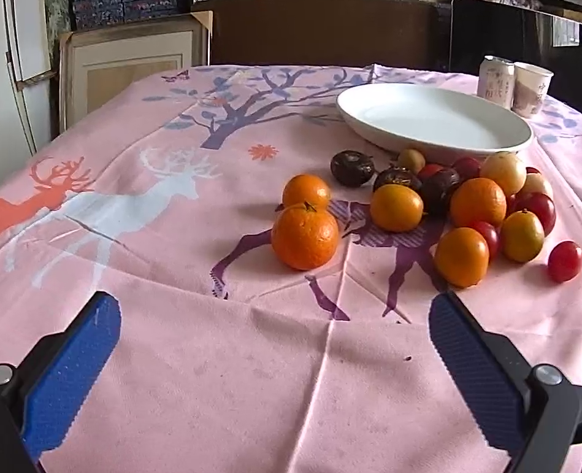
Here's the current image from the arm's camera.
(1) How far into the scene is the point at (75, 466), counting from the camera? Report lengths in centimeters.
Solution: around 13.0 cm
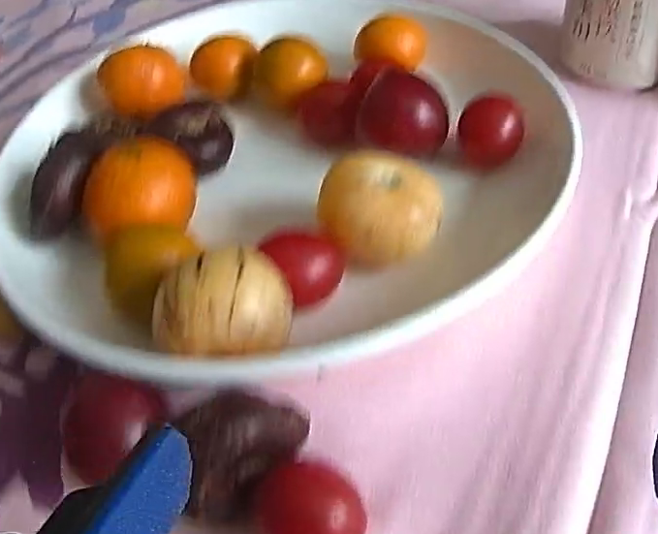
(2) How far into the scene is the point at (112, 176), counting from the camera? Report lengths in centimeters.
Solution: around 21.0 cm
